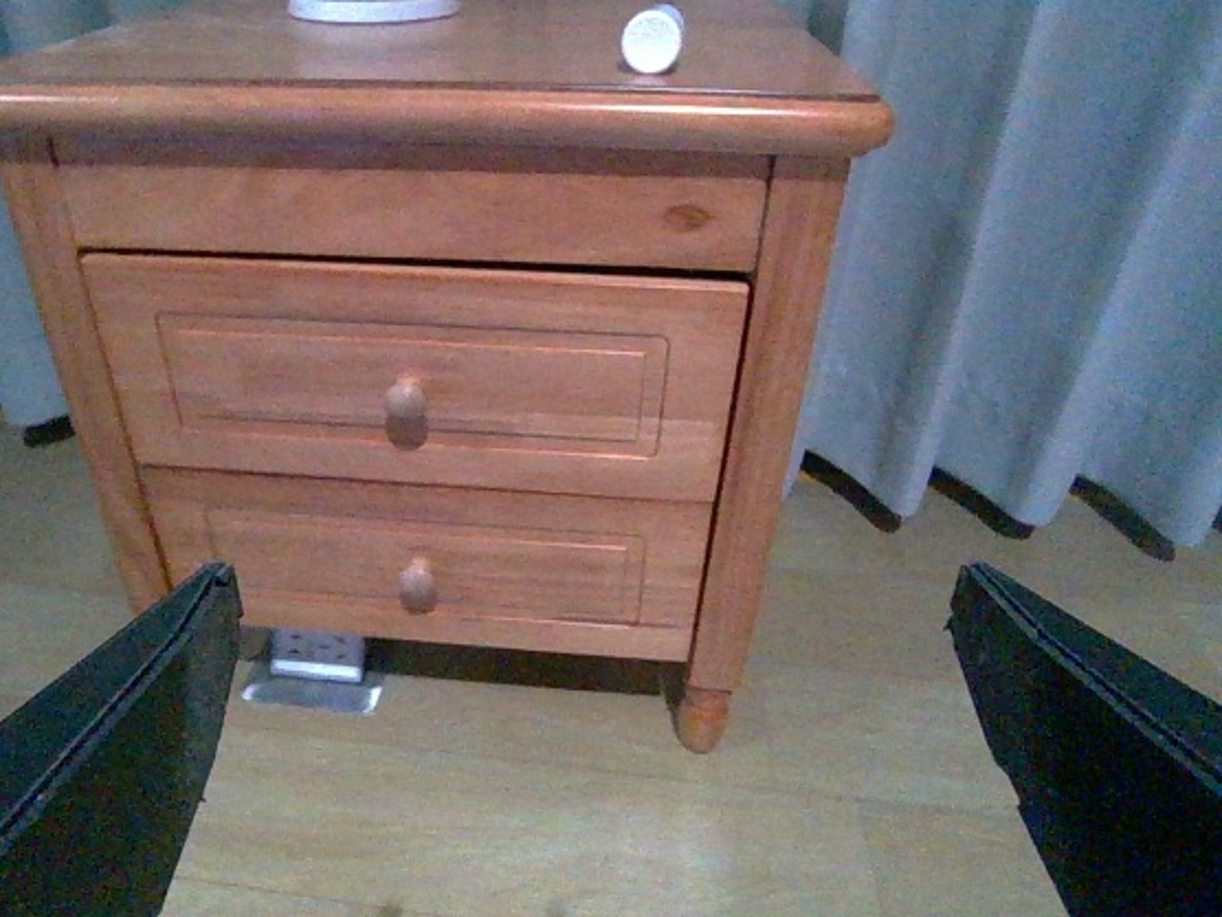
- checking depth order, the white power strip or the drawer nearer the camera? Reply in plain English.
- The drawer, it seems.
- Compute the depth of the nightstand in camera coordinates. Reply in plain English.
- Maybe 467 mm.
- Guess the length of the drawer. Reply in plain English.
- 370 mm.
